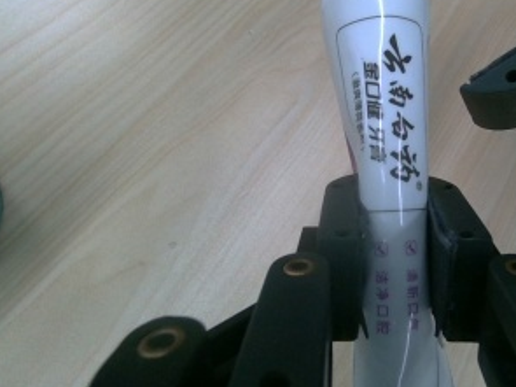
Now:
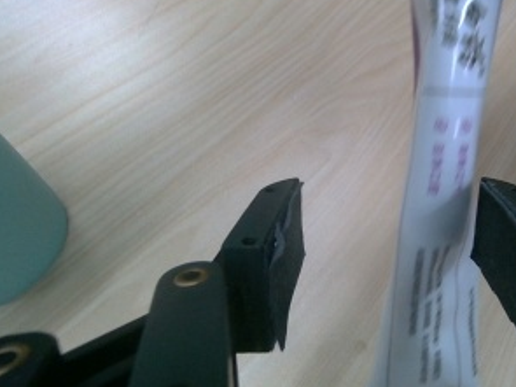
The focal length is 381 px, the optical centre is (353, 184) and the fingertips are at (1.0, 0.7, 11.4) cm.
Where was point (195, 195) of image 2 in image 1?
[147, 153]
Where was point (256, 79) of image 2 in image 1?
[206, 12]
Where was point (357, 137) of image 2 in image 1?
[327, 74]
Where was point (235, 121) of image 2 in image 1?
[185, 64]
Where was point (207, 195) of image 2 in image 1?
[161, 152]
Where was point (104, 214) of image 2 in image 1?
[44, 181]
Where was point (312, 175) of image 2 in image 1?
[278, 121]
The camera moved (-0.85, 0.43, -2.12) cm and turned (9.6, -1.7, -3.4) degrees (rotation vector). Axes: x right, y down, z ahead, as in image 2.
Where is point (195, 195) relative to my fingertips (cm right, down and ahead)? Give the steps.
Same point in image 1: (147, 153)
Lens distortion: small
Corrected for the turn = (147, 153) rotated by (-9.6, 1.7, 3.4) degrees = (162, 205)
Parallax in x = 162 - 195 = -33 px
Pixels from centre = 162 - 353 = -191 px
Depth = (focal length · move right - pixels from centre · move ahead) / parallax = (381 · (-0.85) - (-191) · (-2.12)) / (-33) = (-323.85 - 404.92) / (-33) = -728.77 / (-33) = 22.1 cm
Right of the camera = (x - centre x) · depth / focal length = (195 - 353) · 22.1 / 381 = -9.2 cm
Down from the camera = (y - centre y) · depth / focal length = (195 - 184) · 22.1 / 381 = 0.6 cm
From the fingertips = (right, down, depth) - fingertips = (-9.2, 0.6, 22.1) - (1.0, 0.7, 11.4) = (-10.2, -0.1, 10.7) cm
Between the fingers? no
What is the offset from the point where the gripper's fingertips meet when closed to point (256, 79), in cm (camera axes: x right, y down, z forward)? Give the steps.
Same point in image 1: (206, 12)
Lens distortion: small
Corrected for the turn = (206, 12) rotated by (-9.6, 1.7, 3.4) degrees = (235, 78)
Parallax in x = 235 - 256 = -21 px
Pixels from centre = 235 - 353 = -118 px
Depth = (focal length · move right - pixels from centre · move ahead) / parallax = (381 · (-0.85) - (-118) · (-2.12)) / (-21) = (-323.85 - 250.16) / (-21) = -574.01 / (-21) = 27.3 cm
Right of the camera = (x - centre x) · depth / focal length = (256 - 353) · 27.3 / 381 = -7.0 cm
Down from the camera = (y - centre y) · depth / focal length = (79 - 184) · 27.3 / 381 = -7.5 cm
From the fingertips = (right, down, depth) - fingertips = (-7.0, -7.5, 27.3) - (1.0, 0.7, 11.4) = (-8.0, -8.2, 15.9) cm
Between the fingers? no
